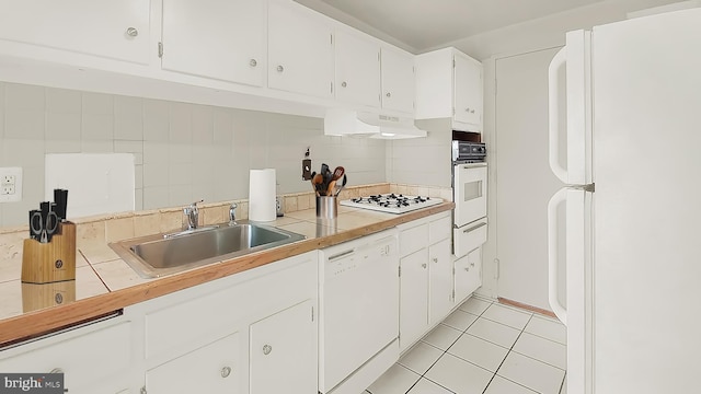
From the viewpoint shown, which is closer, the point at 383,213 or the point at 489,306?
the point at 383,213

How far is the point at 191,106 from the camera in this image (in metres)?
1.69

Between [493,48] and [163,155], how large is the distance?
2777 mm

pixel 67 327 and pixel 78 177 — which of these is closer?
pixel 67 327

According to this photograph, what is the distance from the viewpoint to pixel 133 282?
3.14 feet

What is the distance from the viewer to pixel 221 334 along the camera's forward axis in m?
1.13

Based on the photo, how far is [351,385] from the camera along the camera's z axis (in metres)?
1.65

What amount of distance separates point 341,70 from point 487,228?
2000 millimetres

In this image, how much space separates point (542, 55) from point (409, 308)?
2297 mm

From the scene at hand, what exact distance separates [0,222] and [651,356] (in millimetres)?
2156

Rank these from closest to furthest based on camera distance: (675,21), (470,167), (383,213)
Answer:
(675,21)
(383,213)
(470,167)

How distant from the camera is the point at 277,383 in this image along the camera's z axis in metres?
1.32

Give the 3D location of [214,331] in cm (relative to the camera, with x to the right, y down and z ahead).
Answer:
(-47, 46, 111)

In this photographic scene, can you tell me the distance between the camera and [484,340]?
7.77 ft

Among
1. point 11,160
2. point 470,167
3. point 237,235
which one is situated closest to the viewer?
point 11,160

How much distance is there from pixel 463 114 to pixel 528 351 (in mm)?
1838

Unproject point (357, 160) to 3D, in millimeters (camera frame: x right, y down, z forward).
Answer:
(61, -314, 2762)

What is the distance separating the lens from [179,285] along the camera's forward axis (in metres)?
1.01

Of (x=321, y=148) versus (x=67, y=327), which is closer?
(x=67, y=327)

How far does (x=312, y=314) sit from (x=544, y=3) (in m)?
2.69

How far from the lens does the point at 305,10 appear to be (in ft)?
5.77

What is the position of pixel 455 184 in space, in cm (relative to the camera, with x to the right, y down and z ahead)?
(84, -10, 260)

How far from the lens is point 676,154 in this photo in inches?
32.2
